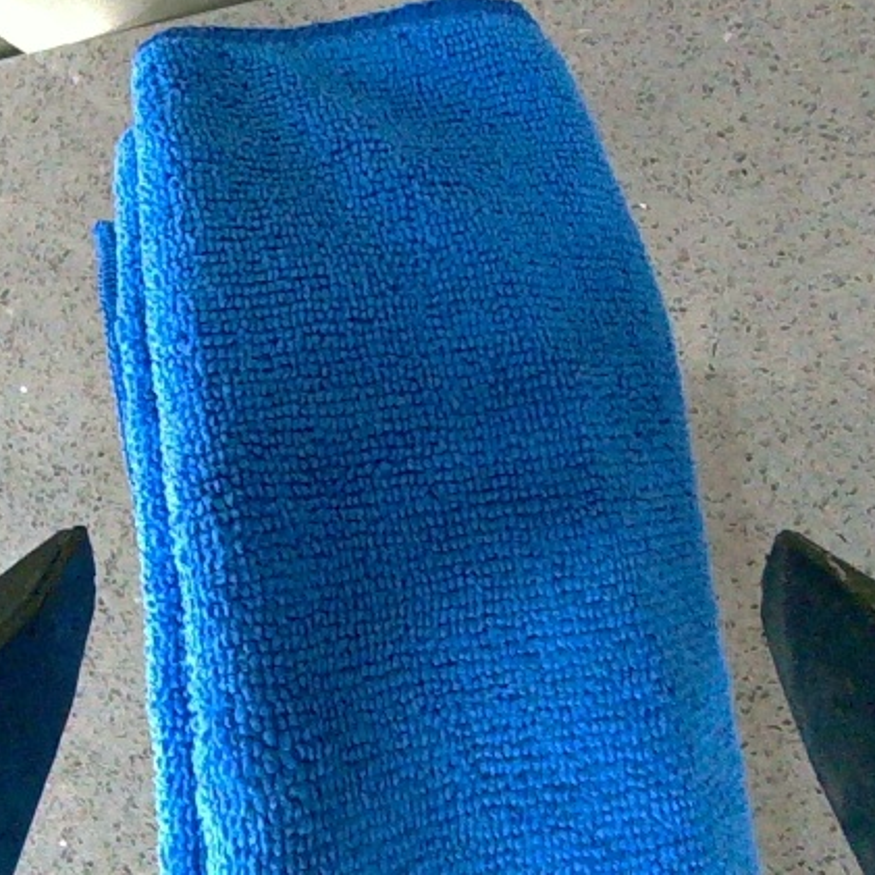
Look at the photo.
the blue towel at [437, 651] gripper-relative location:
right by 0.00 metres, down by 0.02 metres and forward by 0.01 metres
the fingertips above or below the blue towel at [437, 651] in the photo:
above
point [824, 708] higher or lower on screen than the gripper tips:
lower
